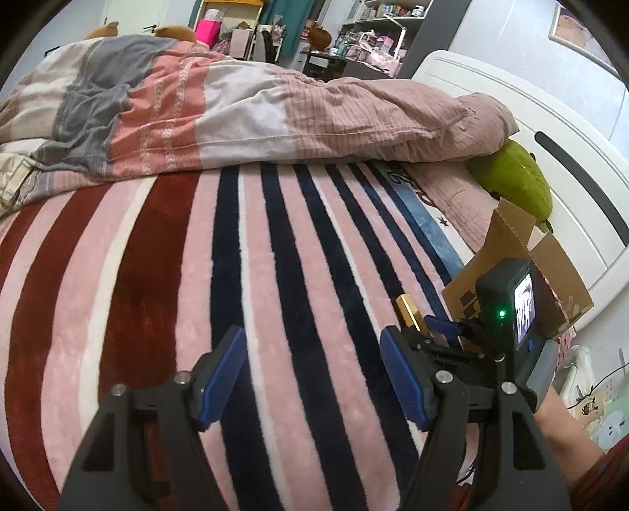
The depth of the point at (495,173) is 52.8 centimeters.
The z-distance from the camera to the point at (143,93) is 24.0 centimeters.
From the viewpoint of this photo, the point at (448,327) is 24.7 centimeters away.
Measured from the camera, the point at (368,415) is 18.6 centimeters away.
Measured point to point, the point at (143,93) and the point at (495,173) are 86.8 centimeters apart.
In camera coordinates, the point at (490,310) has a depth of 13.8 centimeters.
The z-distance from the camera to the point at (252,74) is 34.5 centimeters.
